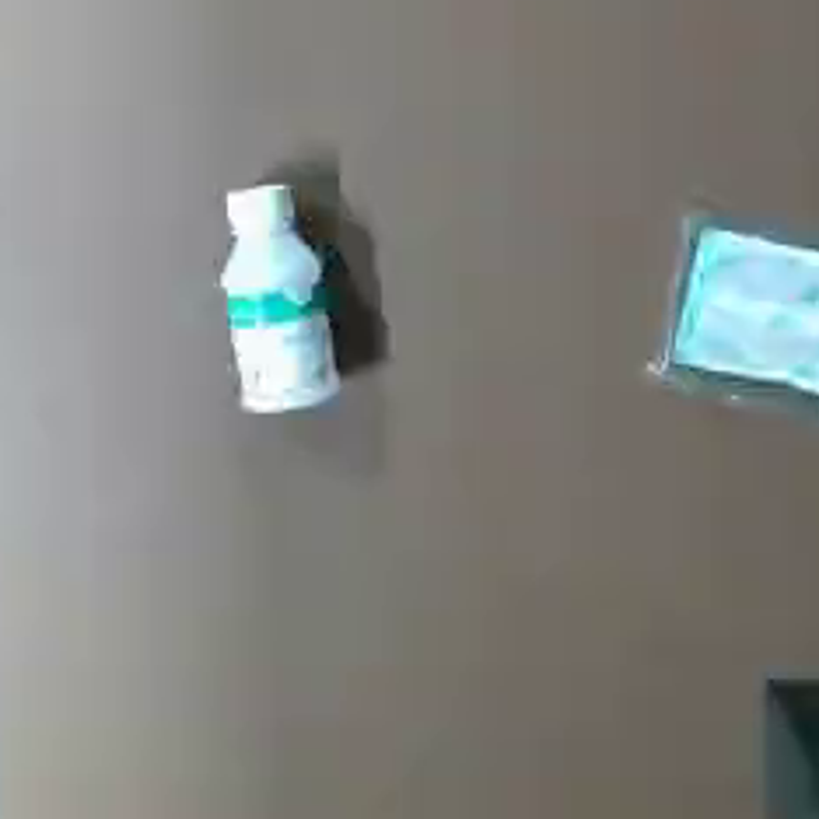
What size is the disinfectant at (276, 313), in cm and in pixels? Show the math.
True size ≈ 10.0 cm
Opposite edges: (258, 187), (291, 408)
Size in the image = sqrt((291 - 258)^2 + (408 - 187)^2) = 223 px
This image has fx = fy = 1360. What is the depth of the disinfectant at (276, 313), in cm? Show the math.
Distance from the camera = focal length * true size / size in the image = 1360 * 10.0 / 223 = 61.0 cm
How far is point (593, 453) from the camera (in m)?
0.651
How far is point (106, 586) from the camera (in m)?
0.659
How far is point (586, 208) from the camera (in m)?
0.637
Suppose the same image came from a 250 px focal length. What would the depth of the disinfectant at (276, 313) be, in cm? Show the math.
Distance from the camera = focal length * true size / size in the image = 250 * 10.0 / 223 = 11.2 cm
